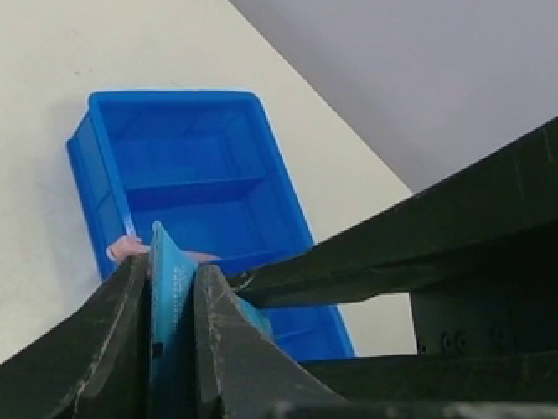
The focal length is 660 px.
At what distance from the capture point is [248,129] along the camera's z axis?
2.366ft

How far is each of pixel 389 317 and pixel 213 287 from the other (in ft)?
2.321

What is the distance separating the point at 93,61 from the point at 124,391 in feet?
2.207

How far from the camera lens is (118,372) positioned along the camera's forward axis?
0.092 m

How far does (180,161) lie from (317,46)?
301 millimetres

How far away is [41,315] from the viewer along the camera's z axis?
1.861 feet

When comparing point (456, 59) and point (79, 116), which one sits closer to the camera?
point (79, 116)

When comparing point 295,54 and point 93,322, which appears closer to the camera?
point 93,322

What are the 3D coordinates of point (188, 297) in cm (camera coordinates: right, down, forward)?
(-1.9, 1.8, 13.5)

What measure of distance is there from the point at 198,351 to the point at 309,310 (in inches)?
23.05

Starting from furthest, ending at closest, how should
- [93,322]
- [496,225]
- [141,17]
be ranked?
[141,17]
[496,225]
[93,322]

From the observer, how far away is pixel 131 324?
4.13 inches

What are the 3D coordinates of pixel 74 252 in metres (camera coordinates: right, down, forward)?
(-0.195, 0.041, 0.610)

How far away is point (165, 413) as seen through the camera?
0.394ft

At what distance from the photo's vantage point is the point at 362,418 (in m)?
0.034

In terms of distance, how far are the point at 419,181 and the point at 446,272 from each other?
2.560 feet

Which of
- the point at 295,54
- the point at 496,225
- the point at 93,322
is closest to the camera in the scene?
the point at 93,322

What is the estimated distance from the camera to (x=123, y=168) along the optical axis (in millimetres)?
674

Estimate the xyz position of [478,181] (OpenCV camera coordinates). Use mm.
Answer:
(47, -7, 163)

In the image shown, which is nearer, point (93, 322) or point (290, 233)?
point (93, 322)

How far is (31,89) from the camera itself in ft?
2.150

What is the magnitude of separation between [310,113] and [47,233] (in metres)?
0.408

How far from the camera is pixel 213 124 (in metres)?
0.728
